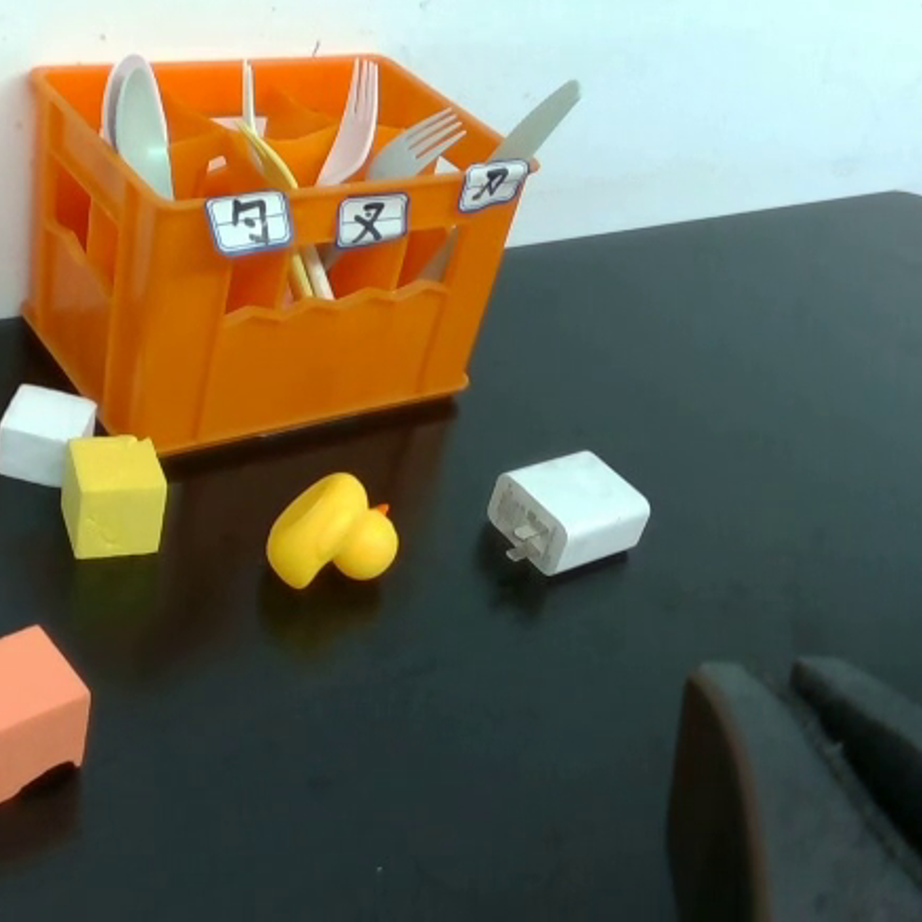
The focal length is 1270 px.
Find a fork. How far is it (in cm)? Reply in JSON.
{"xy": [427, 140], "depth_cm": 58.2}
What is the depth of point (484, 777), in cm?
46.6
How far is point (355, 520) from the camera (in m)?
0.525
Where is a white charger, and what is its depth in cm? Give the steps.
Position in the image: (568, 511)
Opposite edges: (501, 531), (637, 492)
Span in the image = √((637 − 501)² + (531 − 492)²) = 141 px
Physical span ≈ 6.3 cm
Depth = focal length × physical span ÷ span in the image = 1270 × 6.3 ÷ 141 = 56.7 cm
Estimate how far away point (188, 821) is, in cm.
43.0
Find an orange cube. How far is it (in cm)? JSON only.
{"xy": [15, 705], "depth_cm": 41.1}
